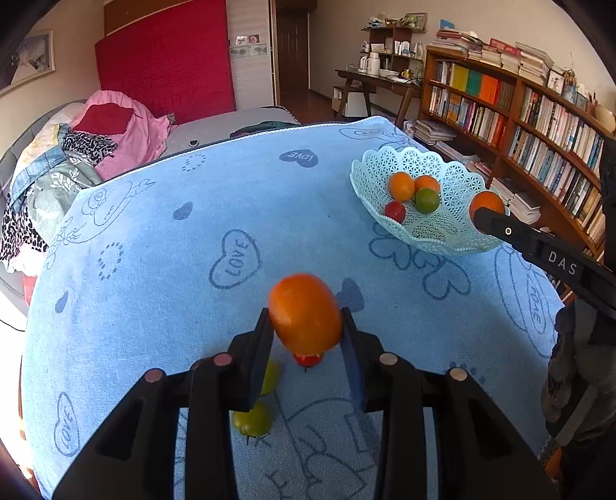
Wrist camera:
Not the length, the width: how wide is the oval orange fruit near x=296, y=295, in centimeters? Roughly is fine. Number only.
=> 3
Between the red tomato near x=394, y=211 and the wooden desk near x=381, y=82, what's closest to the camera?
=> red tomato
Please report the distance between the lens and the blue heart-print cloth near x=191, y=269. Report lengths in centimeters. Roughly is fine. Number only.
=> 24
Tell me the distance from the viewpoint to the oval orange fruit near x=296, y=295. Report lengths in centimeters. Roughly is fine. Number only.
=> 10
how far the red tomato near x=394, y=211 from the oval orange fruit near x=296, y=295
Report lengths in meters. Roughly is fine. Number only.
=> 0.21
